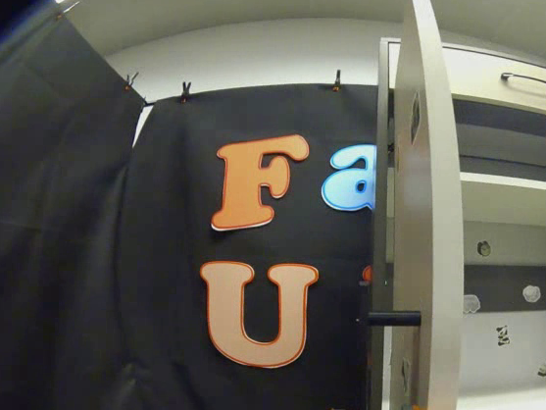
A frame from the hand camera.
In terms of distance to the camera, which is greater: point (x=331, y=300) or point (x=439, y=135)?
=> Point (x=331, y=300).
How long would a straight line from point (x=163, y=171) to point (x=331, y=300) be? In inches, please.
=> 26.8in.
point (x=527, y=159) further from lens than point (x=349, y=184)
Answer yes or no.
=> No.
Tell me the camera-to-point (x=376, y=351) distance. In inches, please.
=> 12.9in.
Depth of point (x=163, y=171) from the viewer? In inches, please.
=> 38.0in.
